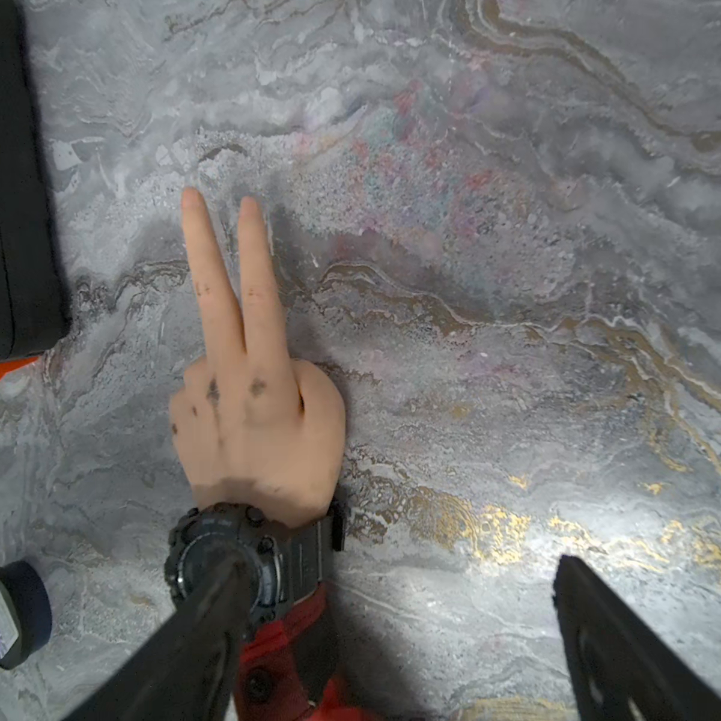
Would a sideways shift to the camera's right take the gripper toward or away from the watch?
Away from
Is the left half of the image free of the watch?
No
